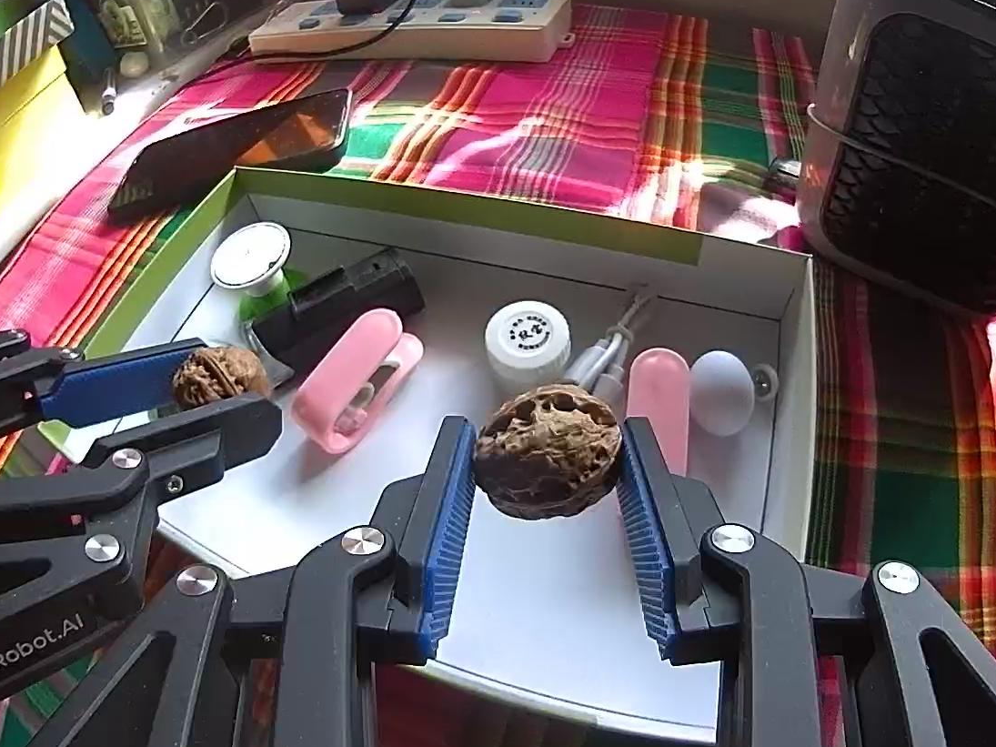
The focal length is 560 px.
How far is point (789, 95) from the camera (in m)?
0.31
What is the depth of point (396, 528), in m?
0.08
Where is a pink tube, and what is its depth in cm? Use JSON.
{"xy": [658, 402], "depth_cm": 15.1}
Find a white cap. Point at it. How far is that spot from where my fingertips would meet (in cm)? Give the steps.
Where the fingertips would meet: at (544, 448), depth: about 12.9 cm
White cap: at (528, 338), depth: about 17.3 cm
Forward = object depth - fingertip depth = 17.3 - 12.9 = 4.4 cm
Right of the fingertips: about -0.4 cm
Down from the fingertips: about -2.2 cm
Distance = sqrt(forward^2 + right^2 + down^2) = sqrt(4.4^2 + (-0.4)^2 + (-2.2)^2) = 4.9 cm
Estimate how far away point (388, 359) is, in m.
0.18
